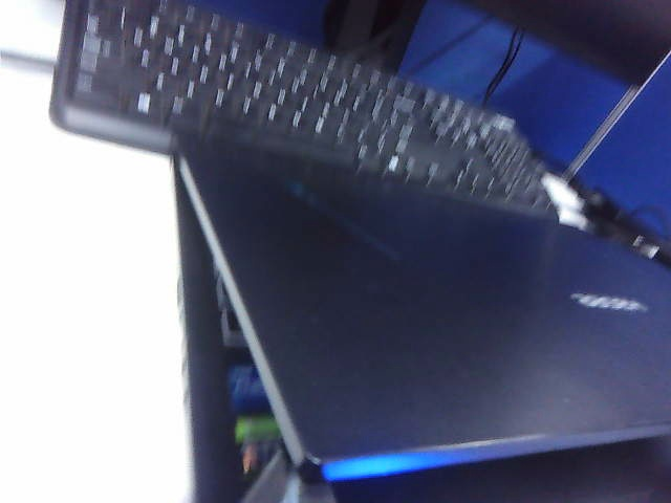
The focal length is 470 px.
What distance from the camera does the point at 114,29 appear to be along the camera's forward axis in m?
0.315

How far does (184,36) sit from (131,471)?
30.1cm

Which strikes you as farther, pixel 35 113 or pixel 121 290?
pixel 35 113

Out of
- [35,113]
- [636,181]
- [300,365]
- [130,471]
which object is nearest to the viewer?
[300,365]

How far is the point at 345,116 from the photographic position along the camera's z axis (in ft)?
1.274

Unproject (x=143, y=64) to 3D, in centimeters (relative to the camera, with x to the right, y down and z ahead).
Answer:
(-13.0, -12.2, 30.9)

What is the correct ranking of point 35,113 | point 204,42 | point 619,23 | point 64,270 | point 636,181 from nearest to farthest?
point 64,270, point 35,113, point 204,42, point 619,23, point 636,181

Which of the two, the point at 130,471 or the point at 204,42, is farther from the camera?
the point at 204,42

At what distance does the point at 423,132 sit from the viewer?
437 mm

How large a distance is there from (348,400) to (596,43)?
505 mm

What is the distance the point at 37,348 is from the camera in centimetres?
17.0

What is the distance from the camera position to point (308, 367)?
0.367 feet

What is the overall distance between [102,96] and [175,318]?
0.156 m

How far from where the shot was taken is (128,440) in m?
0.159

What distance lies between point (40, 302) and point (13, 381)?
3.6 cm

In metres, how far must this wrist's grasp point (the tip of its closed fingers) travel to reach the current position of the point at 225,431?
0.082

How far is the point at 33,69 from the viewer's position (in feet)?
0.988

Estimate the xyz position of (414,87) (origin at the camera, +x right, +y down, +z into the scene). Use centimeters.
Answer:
(7.0, -16.5, 47.5)

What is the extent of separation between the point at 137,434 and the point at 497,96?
0.670 m

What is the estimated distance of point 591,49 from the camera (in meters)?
0.478

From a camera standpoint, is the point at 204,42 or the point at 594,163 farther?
the point at 594,163

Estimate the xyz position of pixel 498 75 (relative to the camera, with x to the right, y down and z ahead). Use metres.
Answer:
(0.215, -0.247, 0.666)

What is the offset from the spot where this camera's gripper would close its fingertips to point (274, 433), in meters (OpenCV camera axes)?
(-0.016, 0.027, 0.076)

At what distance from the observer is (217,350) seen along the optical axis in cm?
18.9

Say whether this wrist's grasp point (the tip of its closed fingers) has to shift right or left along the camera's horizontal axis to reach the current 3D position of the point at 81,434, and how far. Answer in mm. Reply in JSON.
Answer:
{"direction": "left", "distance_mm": 76}

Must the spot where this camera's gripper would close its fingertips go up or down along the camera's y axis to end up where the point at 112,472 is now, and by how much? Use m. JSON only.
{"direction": "down", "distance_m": 0.031}

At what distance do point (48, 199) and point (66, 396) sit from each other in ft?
0.354
